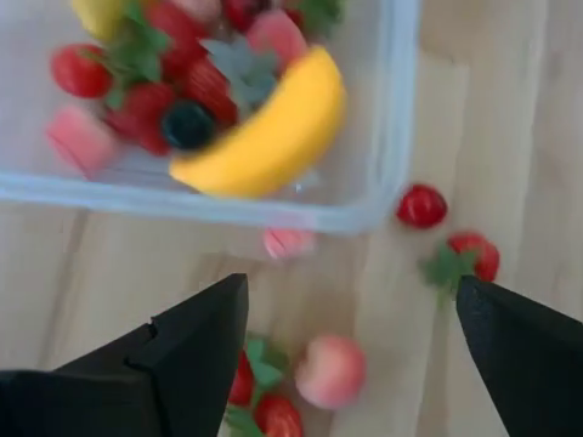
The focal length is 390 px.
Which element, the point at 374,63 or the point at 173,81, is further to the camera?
the point at 374,63

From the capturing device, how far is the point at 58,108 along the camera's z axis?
215mm

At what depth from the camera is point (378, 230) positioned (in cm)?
22.3

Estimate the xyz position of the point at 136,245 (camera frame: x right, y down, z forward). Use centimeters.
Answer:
(-7.8, 1.4, 20.5)

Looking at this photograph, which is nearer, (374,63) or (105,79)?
(105,79)

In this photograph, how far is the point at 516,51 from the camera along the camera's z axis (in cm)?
25.2

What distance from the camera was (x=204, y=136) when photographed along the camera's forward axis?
19.1 centimetres

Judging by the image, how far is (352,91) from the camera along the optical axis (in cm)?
23.4

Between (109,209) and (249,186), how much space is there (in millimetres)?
74

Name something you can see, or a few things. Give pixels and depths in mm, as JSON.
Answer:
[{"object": "pale pink fruit", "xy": [330, 372], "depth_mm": 184}, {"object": "yellow banana", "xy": [261, 128], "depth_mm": 197}]

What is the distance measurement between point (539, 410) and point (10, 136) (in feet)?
0.81

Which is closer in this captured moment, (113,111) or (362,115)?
(113,111)

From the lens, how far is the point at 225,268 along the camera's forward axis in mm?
209

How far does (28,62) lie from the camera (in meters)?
0.22

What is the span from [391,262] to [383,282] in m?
0.01

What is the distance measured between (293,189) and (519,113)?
0.520 feet

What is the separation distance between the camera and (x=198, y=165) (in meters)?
0.19

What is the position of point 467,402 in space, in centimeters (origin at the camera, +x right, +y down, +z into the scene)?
(10.0, 10.5, 21.5)
